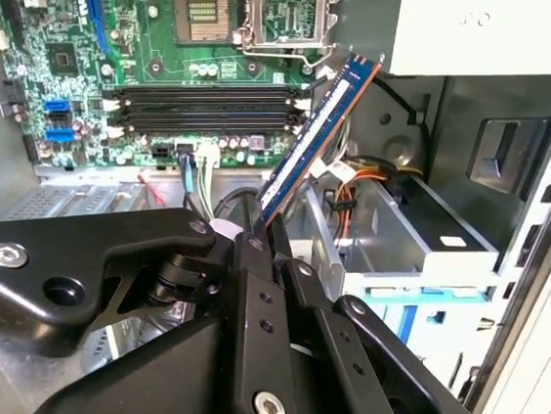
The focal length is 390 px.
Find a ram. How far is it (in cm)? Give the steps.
Pixel: (321, 132)
Opposite edges: (259, 226), (365, 58)
Size in the image = √((365 − 259)² + (226 − 58)²) = 199 px
True size ≈ 6.5 cm
Depth = focal length × true size ÷ size in the image = 390 × 6.5 ÷ 199 = 12.7 cm
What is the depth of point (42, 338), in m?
0.063
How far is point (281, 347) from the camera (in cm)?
7.9
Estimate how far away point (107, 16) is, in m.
0.284
